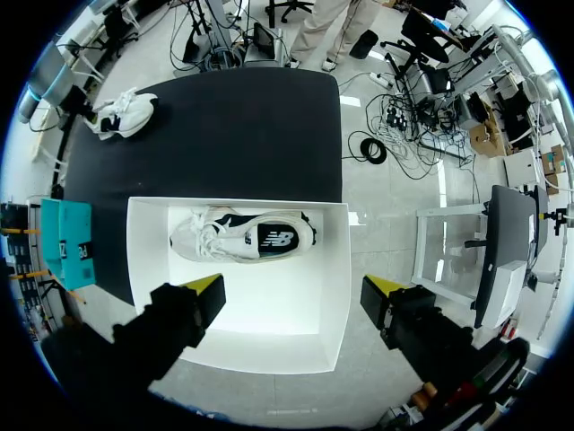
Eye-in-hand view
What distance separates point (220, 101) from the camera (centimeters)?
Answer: 40.4
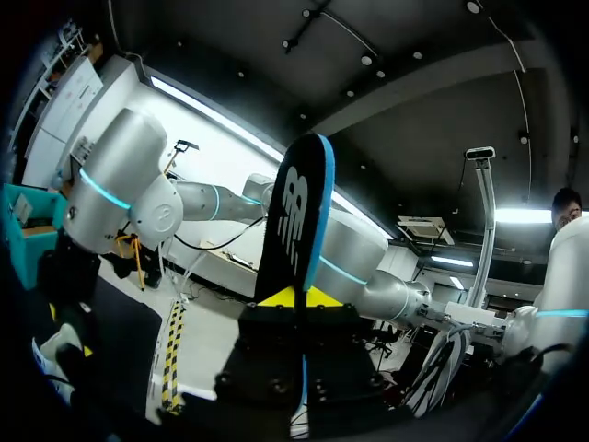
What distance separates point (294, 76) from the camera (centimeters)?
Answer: 223.3
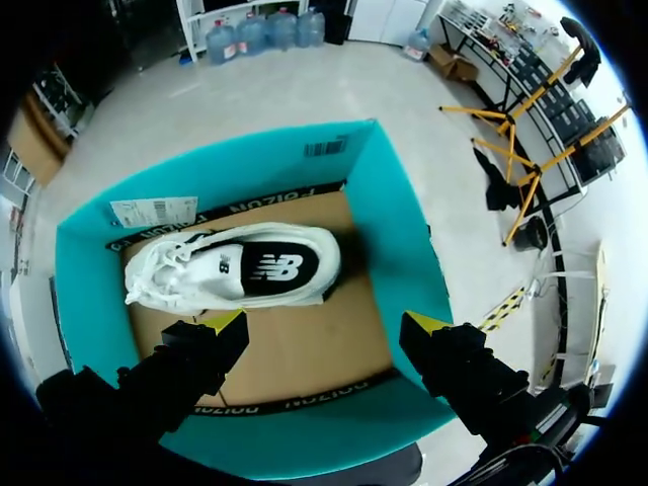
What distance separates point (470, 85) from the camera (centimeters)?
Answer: 178.0
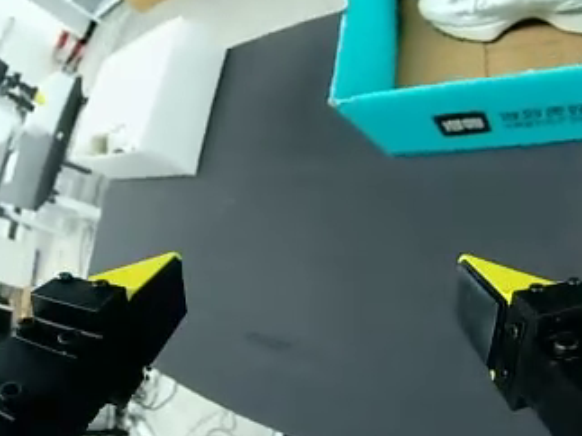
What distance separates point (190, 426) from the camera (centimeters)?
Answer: 161.7
